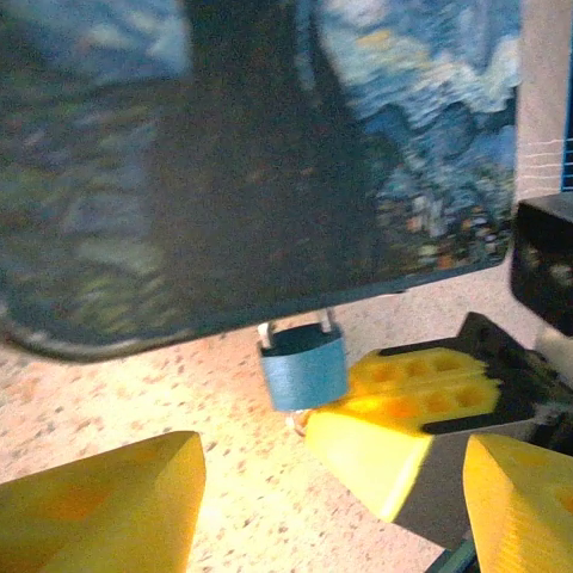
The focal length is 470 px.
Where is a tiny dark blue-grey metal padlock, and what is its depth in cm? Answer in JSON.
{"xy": [301, 357], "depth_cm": 13.1}
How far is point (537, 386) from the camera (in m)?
0.159
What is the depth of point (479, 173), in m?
0.144
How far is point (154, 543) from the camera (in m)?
0.069
